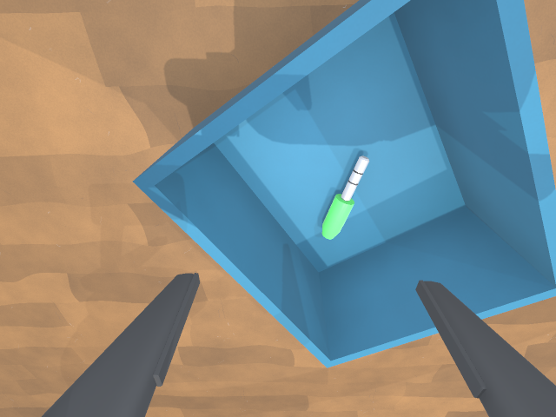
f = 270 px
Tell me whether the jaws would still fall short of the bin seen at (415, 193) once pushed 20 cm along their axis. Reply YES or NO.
NO
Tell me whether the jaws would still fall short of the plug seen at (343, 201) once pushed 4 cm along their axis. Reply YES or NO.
YES
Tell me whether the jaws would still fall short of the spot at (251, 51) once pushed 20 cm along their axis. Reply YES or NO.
NO
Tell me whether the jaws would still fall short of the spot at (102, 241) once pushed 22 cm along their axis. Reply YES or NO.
NO
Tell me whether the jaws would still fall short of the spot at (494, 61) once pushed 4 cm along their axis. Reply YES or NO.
NO
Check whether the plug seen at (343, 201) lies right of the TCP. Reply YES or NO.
YES
